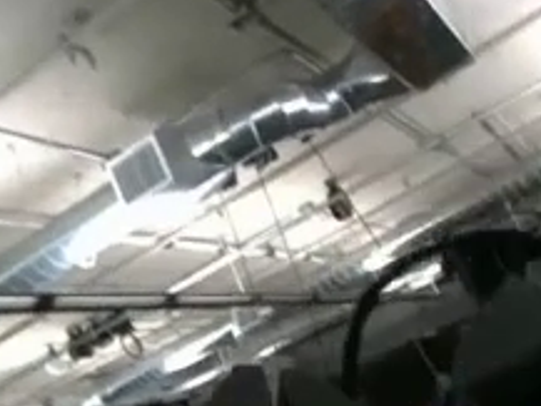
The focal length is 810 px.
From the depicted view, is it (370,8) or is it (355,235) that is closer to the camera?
(370,8)

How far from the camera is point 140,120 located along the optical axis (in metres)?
3.907

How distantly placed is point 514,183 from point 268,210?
5.363 ft

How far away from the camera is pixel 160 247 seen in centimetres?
513.1

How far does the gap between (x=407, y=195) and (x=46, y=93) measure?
282.2 cm

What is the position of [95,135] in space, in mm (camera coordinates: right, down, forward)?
(-849, -322, 3865)

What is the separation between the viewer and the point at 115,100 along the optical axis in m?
3.672

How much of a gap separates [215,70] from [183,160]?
440 millimetres

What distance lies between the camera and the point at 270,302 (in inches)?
209.38

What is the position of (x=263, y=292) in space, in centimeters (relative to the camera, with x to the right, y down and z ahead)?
(-6.4, 59.9, 536.0)

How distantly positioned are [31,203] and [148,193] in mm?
747

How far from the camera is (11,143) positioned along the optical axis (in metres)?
3.602

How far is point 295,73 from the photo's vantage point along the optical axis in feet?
13.183

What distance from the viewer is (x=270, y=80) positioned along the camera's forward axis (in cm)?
399.7

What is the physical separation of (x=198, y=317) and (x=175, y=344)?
237 mm

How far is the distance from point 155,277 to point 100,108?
74.84 inches

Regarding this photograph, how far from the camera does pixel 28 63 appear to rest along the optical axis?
3.190 m

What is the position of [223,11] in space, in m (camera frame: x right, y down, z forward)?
(-0.208, -0.792, 3.411)

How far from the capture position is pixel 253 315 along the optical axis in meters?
5.335
